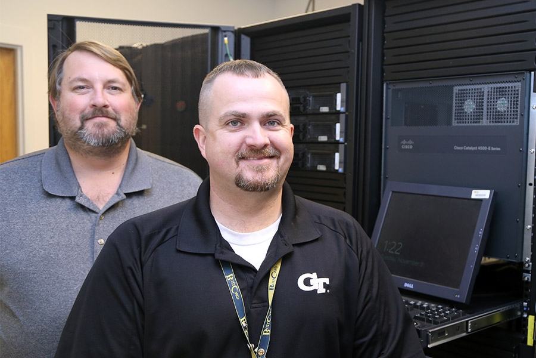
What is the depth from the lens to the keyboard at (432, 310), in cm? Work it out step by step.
Edges: (404, 302), (463, 314)
Physical span across the line of sight ~ 17.7 cm
Span in the image = sqrt((463 - 404)**2 + (314 - 302)**2) = 60 px
Focal length ~ 540 px
Distance = focal length * physical span / span in the image = 540 * 17.7 / 60 = 159.3 cm
